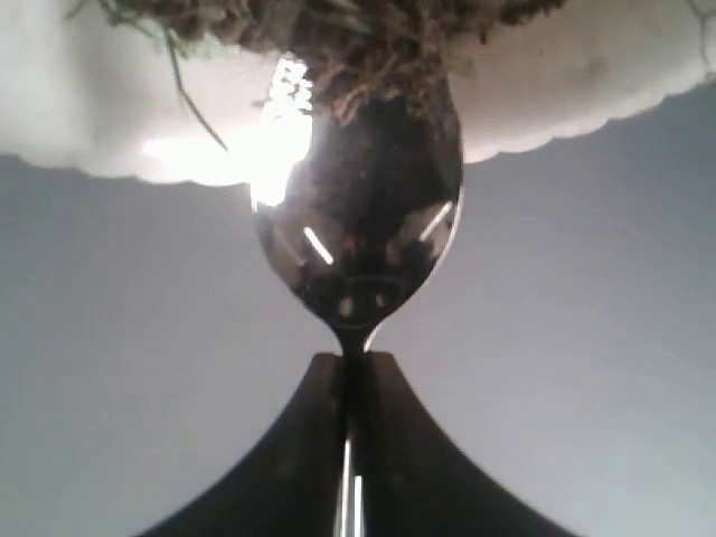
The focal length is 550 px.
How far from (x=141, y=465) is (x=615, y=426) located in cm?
49.0

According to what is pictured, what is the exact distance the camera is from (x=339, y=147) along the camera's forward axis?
10.5cm

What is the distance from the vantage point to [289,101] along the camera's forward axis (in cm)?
10.4

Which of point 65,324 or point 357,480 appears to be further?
point 65,324

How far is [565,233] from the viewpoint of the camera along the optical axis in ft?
1.938

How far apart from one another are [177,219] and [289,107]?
0.515m

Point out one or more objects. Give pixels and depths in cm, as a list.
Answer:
- pot [102, 118]: 11.7 cm
- spoon [358, 239]: 10.9 cm
- soil [337, 38]: 10.0 cm

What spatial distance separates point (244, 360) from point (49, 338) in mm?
200

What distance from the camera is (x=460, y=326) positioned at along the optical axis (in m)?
0.583

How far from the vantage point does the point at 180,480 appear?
22.50 inches

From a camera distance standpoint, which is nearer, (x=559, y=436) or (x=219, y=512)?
(x=219, y=512)

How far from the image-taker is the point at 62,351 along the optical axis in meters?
0.574

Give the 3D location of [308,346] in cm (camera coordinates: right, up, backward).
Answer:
(-5.1, -10.6, -58.4)

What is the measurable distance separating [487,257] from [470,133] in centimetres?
47.3

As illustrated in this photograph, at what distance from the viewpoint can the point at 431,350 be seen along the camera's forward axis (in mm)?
581

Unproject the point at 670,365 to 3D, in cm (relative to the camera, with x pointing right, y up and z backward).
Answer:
(32.7, -12.5, -58.0)

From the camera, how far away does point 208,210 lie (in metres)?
0.590

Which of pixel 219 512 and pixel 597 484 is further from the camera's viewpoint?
pixel 597 484
